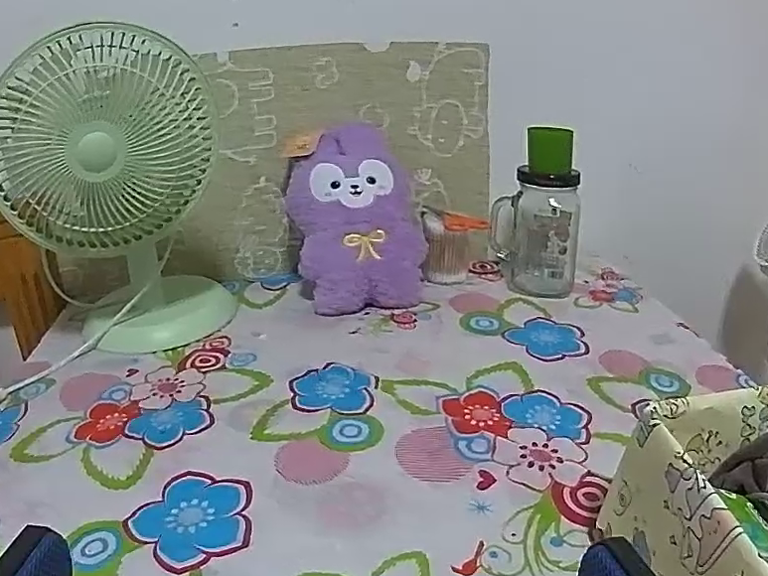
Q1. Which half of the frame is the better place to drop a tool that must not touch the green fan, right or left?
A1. right

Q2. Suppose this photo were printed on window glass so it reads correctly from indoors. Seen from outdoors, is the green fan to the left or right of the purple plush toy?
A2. right

